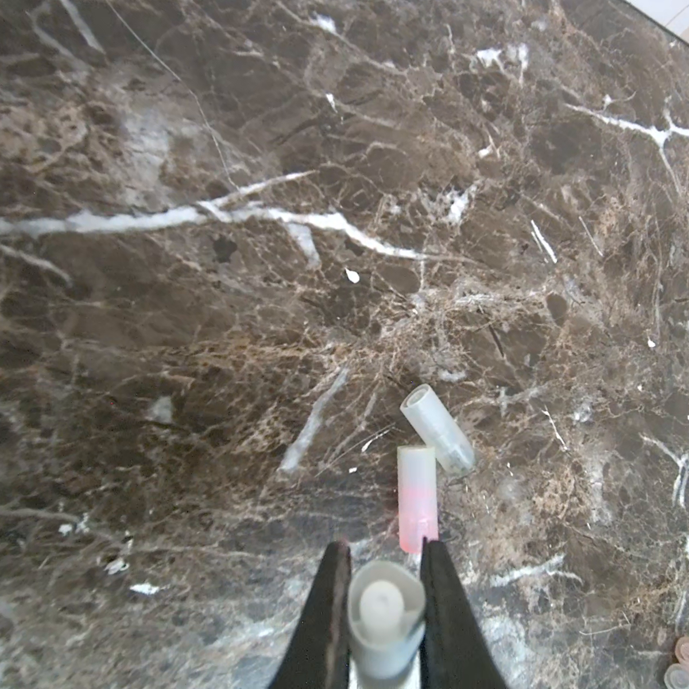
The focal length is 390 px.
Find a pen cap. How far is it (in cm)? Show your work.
Location: (429, 417)
Edges: (411, 392), (468, 472)
Size in pixels = √((468 - 411)² + (472 - 392)²) = 98 px
Real size ≈ 3.8 cm
Depth = focal length × real size / size in pixels = 390 × 3.8 / 98 = 15.1 cm
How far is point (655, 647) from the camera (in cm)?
21.6
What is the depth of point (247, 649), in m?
0.127
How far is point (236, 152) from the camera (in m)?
0.145
